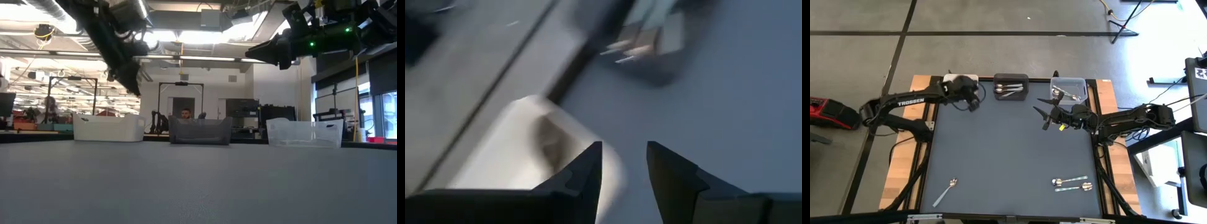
gripper lateral delta to the white bin located at [522, 155] - Left: 0.086 metres.
the white bin located at [522, 155] forward distance from tips along the approach axis - 0.064 metres.
Up or down in image to aim the fingers at the white bin located at [522, 155] - Down.
